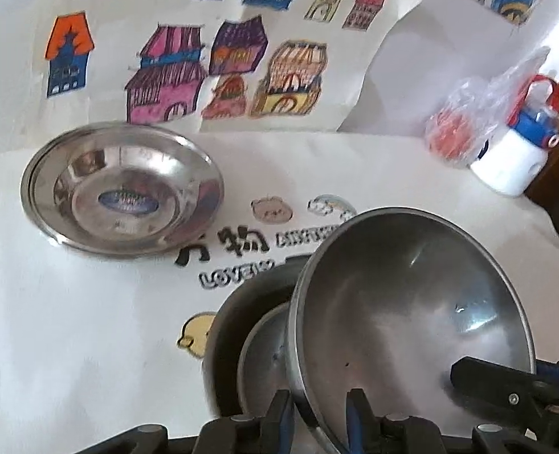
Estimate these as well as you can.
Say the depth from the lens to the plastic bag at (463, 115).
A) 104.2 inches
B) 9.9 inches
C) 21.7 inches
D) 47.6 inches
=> C
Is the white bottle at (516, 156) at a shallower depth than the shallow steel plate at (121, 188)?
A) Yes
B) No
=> B
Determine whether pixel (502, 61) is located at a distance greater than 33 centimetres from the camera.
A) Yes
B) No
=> A
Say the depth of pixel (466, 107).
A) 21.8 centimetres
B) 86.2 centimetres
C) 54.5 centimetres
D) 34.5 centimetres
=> C
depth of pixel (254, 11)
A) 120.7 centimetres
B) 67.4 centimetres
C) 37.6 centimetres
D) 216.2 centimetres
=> C
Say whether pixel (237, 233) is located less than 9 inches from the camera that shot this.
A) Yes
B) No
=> B
